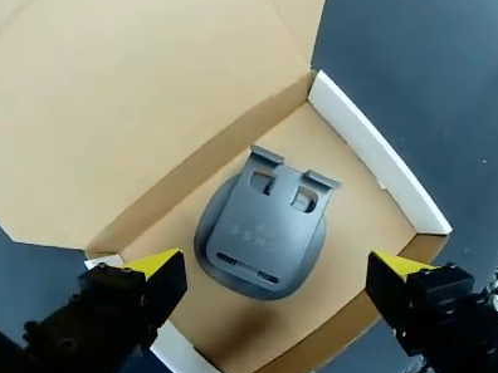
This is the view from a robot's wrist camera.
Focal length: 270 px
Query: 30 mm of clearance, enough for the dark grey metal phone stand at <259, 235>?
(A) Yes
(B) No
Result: (B) No
